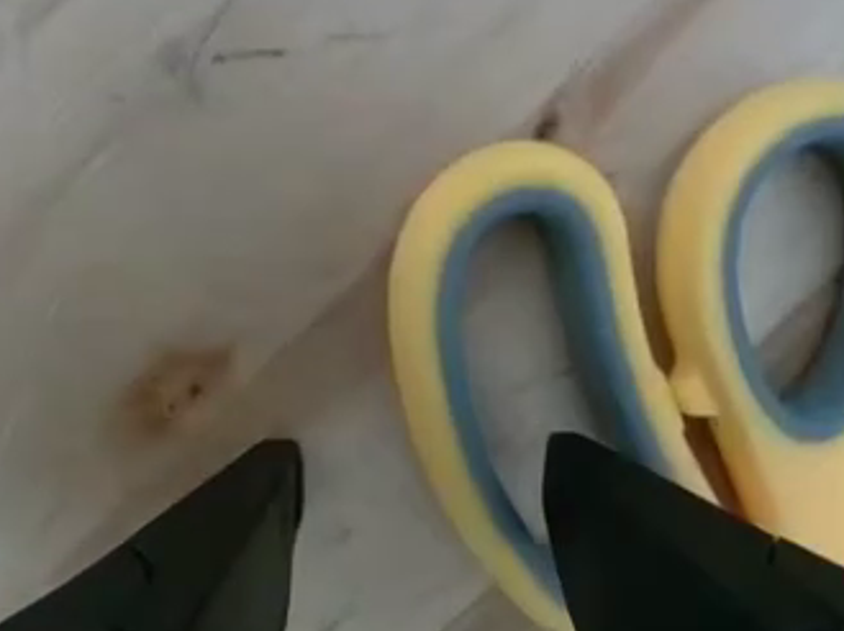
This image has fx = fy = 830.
Alignment to the yellow scissors seen at (750, 432), two components please: lateral and vertical.
44mm right, 5mm up.

